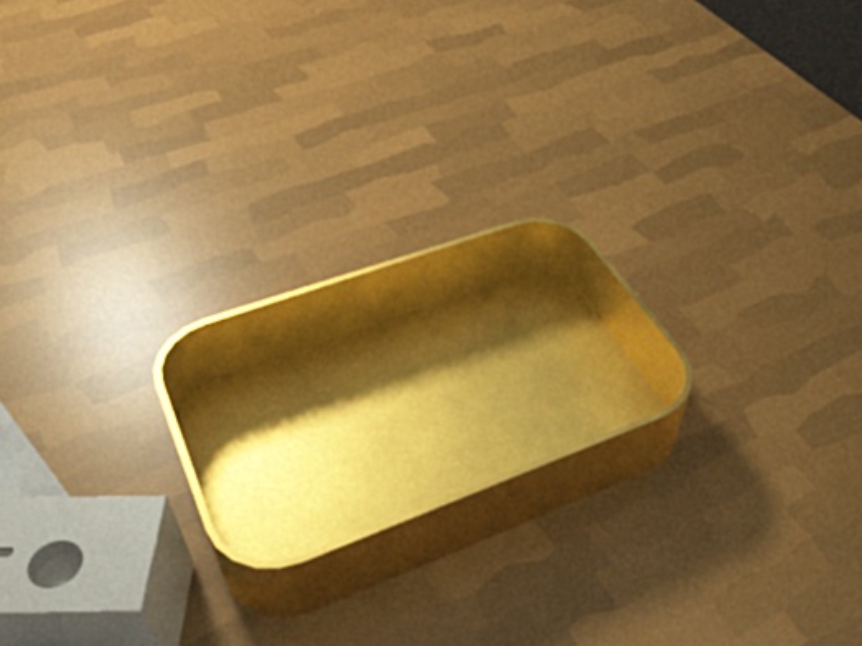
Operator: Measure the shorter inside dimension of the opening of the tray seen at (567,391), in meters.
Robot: 0.16 m
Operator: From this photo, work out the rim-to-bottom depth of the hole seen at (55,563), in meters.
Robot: 0.01 m
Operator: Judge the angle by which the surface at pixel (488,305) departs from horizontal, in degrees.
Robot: 0 deg
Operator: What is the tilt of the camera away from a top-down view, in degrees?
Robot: 43 deg
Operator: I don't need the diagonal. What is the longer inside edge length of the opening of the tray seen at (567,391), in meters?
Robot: 0.26 m
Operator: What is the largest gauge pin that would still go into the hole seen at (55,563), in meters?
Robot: 0.02 m
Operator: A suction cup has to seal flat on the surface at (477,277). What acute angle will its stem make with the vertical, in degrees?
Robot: 90 deg
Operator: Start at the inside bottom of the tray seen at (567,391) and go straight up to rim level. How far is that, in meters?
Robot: 0.05 m
